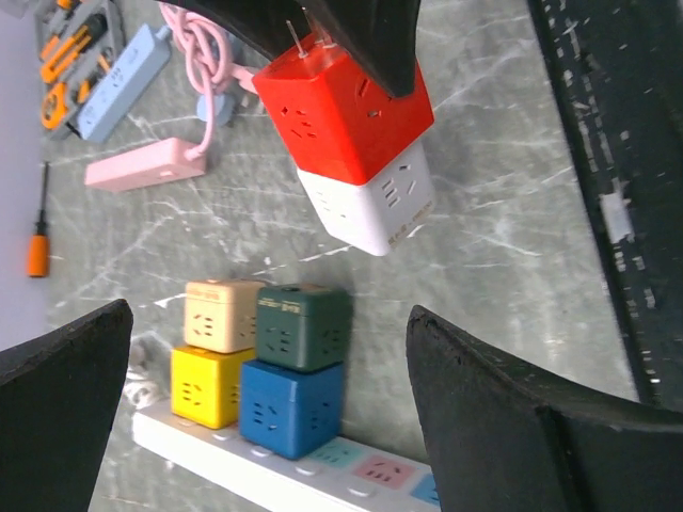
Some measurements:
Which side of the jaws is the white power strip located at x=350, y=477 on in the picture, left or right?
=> Right
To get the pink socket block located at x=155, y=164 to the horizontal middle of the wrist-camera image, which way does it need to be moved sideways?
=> Right
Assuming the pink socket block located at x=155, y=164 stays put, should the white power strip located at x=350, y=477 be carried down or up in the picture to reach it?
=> Up
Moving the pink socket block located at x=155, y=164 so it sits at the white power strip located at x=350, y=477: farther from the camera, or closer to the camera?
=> Closer
